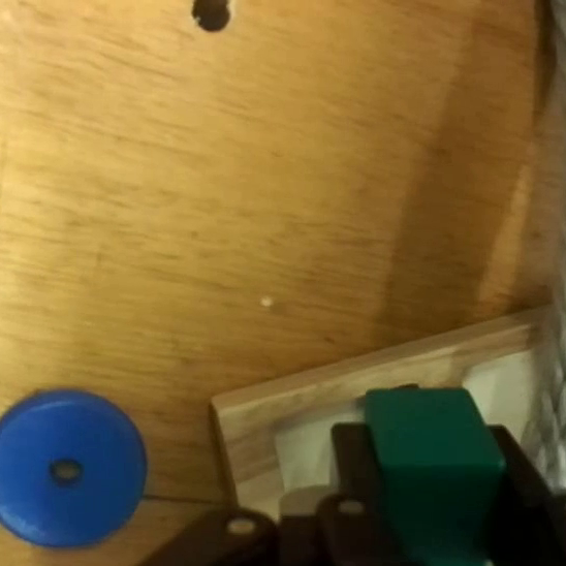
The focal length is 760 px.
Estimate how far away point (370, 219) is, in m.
0.19
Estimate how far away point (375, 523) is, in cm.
12.3
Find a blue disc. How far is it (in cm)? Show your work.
Pixel: (64, 450)
Opposite edges: (63, 389), (63, 546)
Span in pixels = 546 - 389 = 157 px
True span ≈ 3.7 cm
Distance from the camera = focal length × true span / span in pixels = 760 × 3.7 / 157 = 17.9 cm
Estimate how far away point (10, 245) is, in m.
0.17
